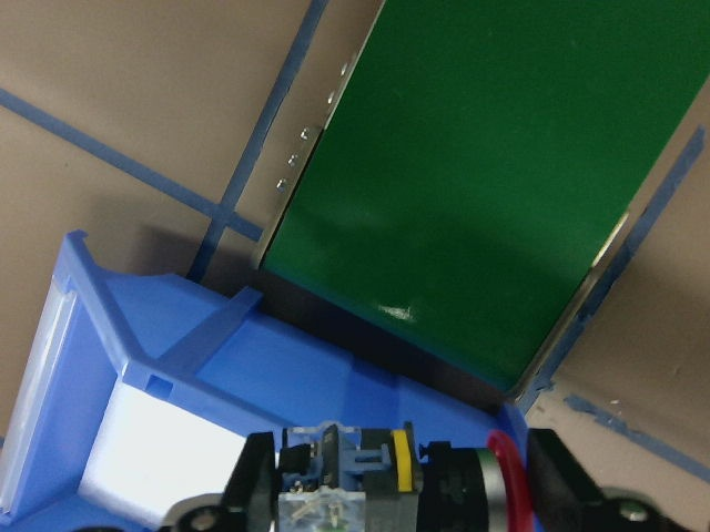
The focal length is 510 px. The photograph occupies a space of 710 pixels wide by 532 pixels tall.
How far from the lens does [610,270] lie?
0.327 metres

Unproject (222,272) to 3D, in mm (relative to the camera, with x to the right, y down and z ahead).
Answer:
(-92, 3, 347)

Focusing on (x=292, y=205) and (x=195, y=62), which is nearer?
(x=292, y=205)

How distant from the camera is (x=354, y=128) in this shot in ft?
0.823

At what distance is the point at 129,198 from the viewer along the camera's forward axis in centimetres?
34.2

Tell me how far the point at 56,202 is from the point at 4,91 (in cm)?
7.6

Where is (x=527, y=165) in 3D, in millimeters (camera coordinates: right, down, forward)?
(81, -49, 248)

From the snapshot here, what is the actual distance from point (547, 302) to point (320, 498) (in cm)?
17.2

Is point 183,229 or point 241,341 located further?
point 183,229

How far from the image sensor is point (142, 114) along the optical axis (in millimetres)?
329

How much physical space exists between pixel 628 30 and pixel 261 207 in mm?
223

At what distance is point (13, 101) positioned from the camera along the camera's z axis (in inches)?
13.12

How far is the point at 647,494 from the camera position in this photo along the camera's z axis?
35.7 centimetres

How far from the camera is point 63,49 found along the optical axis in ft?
1.064

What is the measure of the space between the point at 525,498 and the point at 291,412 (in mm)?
113

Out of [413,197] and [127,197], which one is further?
[127,197]

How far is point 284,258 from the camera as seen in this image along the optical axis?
26.6cm

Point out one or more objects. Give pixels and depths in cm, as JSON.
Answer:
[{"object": "red-capped button", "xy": [509, 481], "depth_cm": 14.2}]
